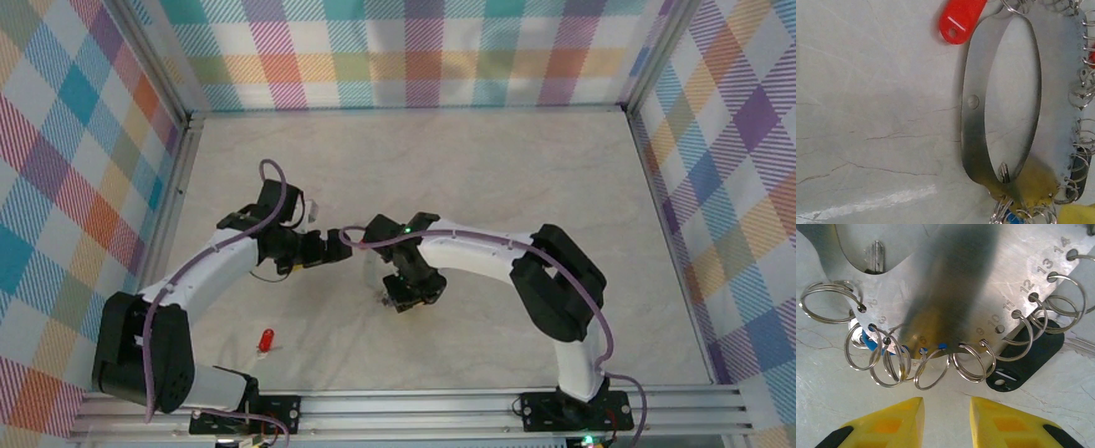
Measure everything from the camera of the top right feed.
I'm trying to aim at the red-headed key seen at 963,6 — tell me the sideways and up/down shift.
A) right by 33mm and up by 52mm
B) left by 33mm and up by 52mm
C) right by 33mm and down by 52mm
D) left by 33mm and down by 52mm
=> A)
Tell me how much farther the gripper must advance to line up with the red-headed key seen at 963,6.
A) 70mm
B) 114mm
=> B)
